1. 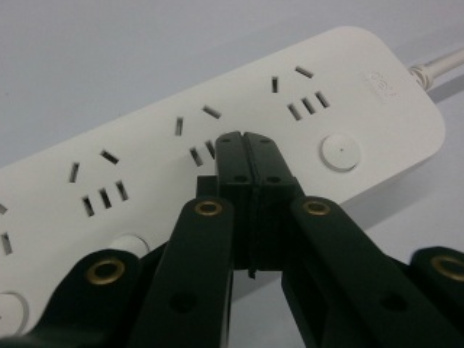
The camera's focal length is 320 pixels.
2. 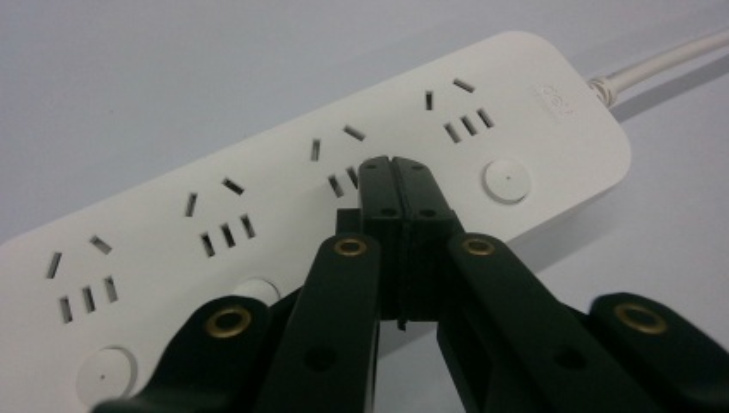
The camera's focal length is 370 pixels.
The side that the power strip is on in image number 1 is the right.
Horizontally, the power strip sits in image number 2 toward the right.
